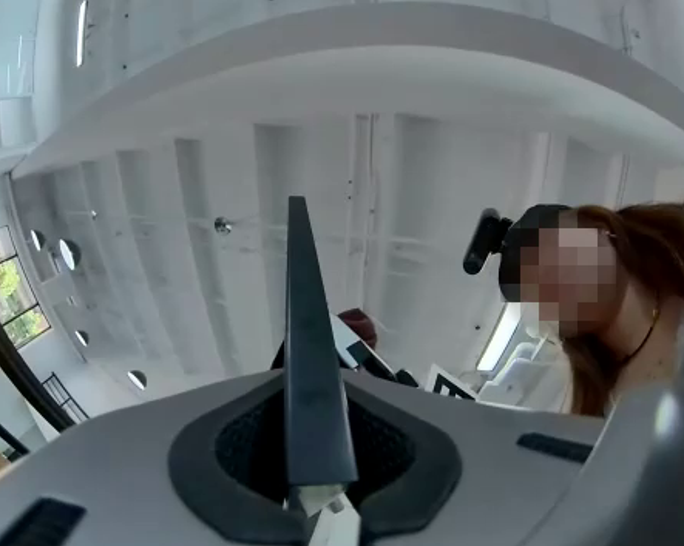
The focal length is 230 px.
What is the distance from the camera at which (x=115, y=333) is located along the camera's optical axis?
4.696 meters

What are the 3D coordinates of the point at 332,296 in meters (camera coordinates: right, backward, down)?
(-0.125, -3.248, 0.333)

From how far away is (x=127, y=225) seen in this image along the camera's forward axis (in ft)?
10.898

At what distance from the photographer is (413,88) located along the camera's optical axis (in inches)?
50.45

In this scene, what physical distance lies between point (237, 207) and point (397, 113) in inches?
94.04

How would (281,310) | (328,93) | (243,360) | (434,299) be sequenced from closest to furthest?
(328,93) → (434,299) → (281,310) → (243,360)

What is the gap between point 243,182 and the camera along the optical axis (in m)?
2.850

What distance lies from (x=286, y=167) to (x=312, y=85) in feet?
4.829

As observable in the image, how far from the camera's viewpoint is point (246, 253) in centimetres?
329.9

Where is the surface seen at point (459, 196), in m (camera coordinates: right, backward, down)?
(1.240, -2.298, -0.775)

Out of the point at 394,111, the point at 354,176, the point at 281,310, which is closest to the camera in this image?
the point at 394,111

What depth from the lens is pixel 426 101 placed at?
4.887ft

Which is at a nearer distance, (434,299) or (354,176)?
(354,176)

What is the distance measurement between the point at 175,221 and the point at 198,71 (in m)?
3.123

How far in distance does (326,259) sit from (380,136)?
1596mm

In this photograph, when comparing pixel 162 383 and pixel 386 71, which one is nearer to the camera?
pixel 386 71

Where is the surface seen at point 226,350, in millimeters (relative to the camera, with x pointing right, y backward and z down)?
(-2453, -4579, 1736)

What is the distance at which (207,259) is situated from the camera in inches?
141.87

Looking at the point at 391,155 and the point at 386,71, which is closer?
the point at 386,71

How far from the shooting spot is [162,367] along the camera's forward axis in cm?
516.2

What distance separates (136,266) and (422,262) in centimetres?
525.1

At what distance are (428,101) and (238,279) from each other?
3445mm

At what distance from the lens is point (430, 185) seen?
7.603 ft
